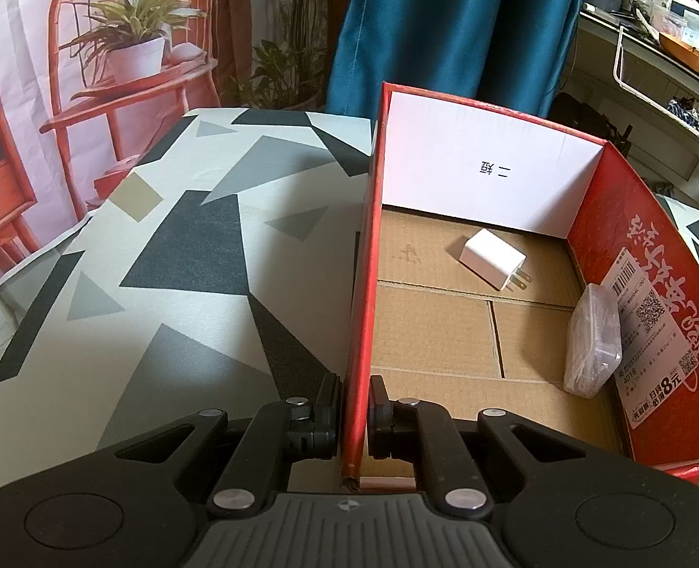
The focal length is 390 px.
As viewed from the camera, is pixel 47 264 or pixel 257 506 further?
pixel 47 264

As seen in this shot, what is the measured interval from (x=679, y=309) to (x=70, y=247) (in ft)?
1.567

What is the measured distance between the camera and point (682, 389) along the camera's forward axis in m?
0.163

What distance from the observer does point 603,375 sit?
0.209 m

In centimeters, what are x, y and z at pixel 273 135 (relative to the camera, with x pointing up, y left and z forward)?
(18.6, 9.6, 46.4)

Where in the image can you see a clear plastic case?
(595,340)

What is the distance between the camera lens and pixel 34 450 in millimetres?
172

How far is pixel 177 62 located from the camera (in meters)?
0.785

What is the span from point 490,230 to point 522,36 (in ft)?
1.127

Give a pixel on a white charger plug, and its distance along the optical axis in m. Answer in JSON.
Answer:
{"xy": [495, 260], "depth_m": 0.282}

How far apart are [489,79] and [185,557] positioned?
2.030 ft

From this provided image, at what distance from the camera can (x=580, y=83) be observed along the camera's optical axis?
1009 mm

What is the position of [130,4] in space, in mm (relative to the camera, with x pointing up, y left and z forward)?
(603, 473, 589)

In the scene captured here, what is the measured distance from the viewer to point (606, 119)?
984 mm

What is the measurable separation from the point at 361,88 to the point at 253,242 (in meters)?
0.280

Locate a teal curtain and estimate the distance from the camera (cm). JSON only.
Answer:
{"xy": [442, 14], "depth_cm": 38.3}

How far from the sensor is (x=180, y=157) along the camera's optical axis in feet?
1.363

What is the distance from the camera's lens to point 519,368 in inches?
9.62

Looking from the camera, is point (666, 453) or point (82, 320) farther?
point (82, 320)

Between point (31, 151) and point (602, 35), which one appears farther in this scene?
point (31, 151)
